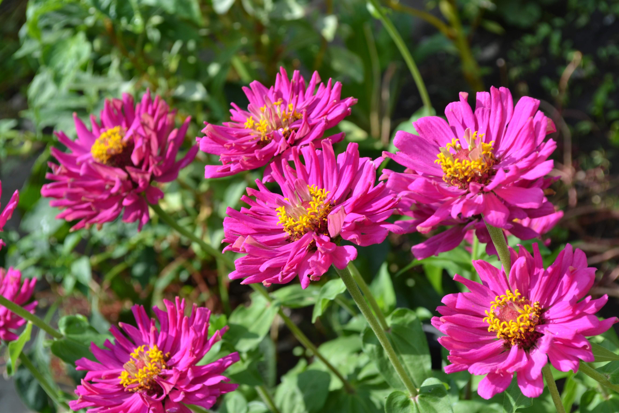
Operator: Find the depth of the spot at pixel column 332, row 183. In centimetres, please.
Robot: Depth: 32.9 centimetres.
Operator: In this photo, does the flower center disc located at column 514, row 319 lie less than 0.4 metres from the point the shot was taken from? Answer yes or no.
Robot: Yes
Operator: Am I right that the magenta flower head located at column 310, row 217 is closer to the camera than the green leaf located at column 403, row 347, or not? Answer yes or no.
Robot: Yes
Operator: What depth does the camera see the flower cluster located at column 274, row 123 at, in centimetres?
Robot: About 35.8 centimetres from the camera.
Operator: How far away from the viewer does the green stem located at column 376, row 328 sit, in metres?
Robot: Depth: 0.335 metres.
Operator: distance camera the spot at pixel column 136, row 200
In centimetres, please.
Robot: Roughly 40.7 centimetres from the viewpoint.
